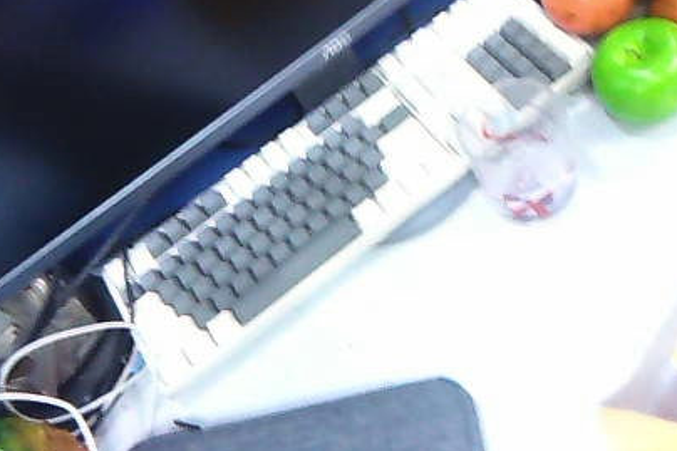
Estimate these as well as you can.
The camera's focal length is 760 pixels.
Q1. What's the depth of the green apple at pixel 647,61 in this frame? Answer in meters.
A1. 0.573 m.

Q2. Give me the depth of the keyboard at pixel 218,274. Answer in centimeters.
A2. 61.8 cm.

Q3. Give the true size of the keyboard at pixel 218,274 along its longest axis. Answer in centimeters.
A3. 43.0 cm.

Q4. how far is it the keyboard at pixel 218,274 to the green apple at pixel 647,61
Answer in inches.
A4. 14.8 in.

